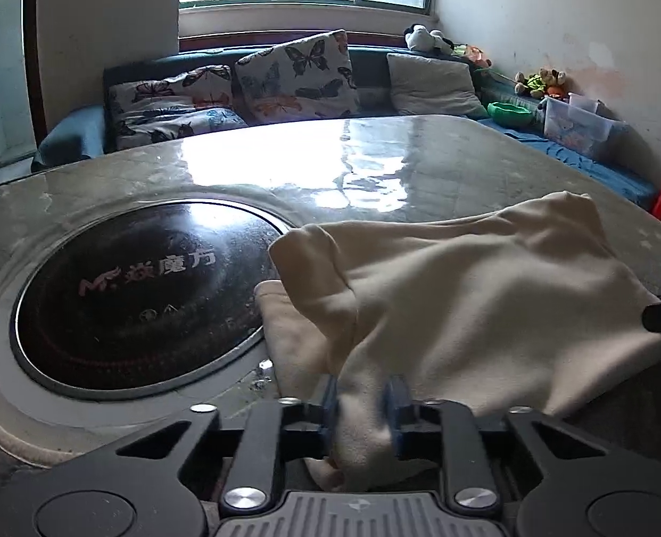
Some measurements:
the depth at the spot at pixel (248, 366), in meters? Depth: 0.204 m.
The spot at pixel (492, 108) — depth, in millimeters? Looks like 1984 mm.
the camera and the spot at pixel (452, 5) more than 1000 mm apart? yep
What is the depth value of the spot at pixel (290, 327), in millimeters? Estimated at 206 mm.
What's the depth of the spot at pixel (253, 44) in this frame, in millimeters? It's about 2140 mm away.
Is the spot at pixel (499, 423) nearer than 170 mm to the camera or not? yep
